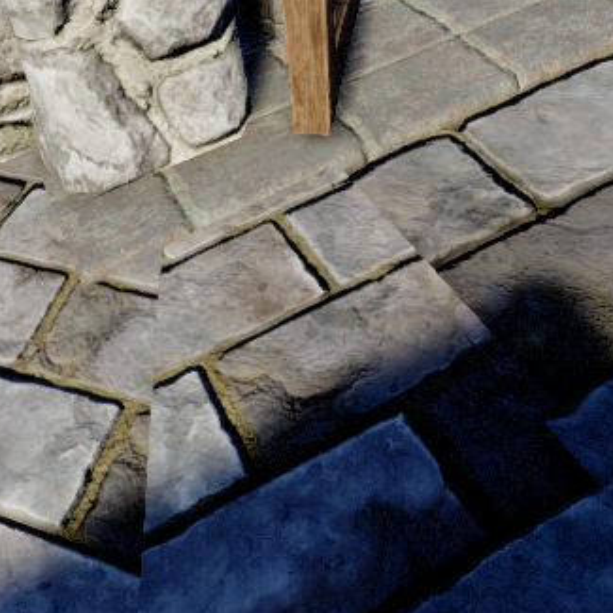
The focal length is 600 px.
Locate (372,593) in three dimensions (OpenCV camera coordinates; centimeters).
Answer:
(10, 46, 109)

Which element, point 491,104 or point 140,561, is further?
point 491,104

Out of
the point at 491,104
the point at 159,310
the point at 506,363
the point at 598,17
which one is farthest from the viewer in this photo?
the point at 598,17

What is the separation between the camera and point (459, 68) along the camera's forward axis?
1797 millimetres

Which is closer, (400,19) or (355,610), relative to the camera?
(355,610)

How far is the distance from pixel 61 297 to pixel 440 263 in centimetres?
93

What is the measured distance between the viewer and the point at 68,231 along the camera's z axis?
1.52m

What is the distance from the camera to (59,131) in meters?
1.50

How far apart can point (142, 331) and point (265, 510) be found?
0.49 meters

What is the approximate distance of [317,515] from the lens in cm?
115

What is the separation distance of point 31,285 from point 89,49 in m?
0.60

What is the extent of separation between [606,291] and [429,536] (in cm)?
70

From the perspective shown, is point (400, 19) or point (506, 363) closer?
point (506, 363)

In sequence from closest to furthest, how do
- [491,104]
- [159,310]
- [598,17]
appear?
[159,310]
[491,104]
[598,17]

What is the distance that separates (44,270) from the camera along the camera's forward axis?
1.49m

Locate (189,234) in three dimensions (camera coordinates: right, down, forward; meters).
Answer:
(-0.31, -0.19, 1.52)

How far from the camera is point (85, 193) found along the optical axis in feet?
5.22

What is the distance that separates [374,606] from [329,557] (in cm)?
10

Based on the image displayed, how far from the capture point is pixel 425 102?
1.72 m

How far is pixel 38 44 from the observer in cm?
131

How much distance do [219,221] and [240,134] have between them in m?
0.31

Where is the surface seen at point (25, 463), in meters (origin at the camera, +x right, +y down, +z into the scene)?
(-0.56, 0.30, 1.21)

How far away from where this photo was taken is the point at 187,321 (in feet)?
4.57
